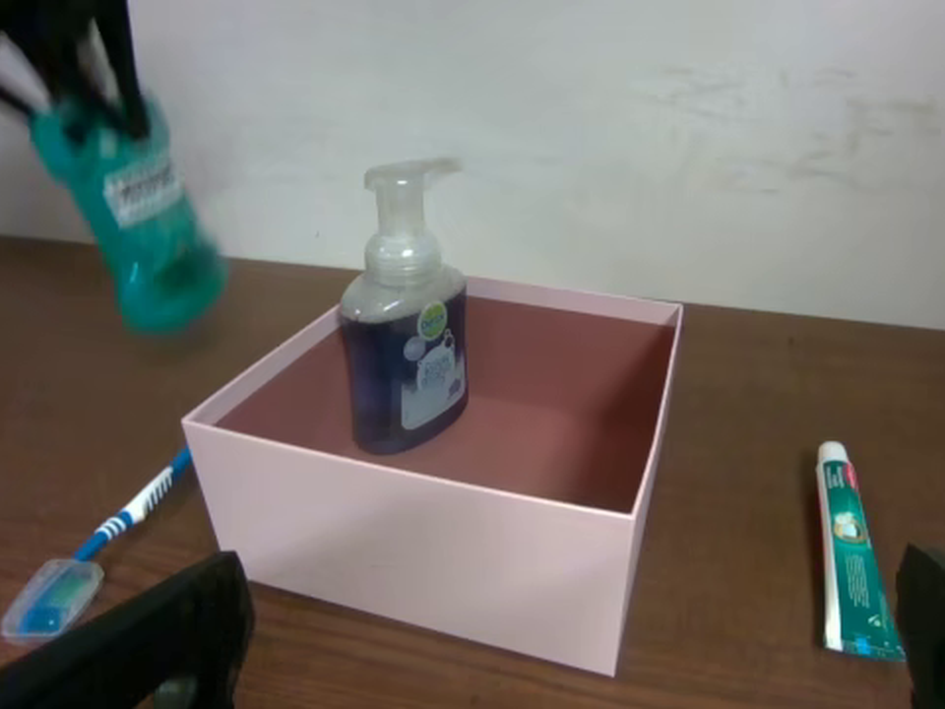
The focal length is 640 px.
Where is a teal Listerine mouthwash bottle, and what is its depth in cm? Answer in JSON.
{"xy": [115, 168], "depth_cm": 36.0}
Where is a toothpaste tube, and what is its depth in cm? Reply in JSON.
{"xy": [863, 633], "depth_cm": 28.4}
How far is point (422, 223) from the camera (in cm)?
36.0
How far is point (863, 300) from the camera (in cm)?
59.7
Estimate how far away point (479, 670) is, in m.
0.273
